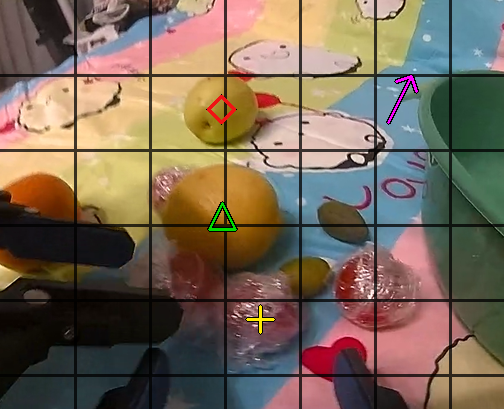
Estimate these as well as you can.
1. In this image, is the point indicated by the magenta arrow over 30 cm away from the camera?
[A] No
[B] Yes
[B]
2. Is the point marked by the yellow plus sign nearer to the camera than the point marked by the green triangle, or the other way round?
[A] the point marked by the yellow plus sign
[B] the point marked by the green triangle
[A]
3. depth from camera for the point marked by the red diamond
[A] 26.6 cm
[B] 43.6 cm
[A]
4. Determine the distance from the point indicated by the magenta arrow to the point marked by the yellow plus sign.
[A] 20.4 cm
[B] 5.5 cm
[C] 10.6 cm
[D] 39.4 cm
[D]
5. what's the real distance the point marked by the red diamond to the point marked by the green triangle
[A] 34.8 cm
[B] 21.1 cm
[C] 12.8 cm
[C]
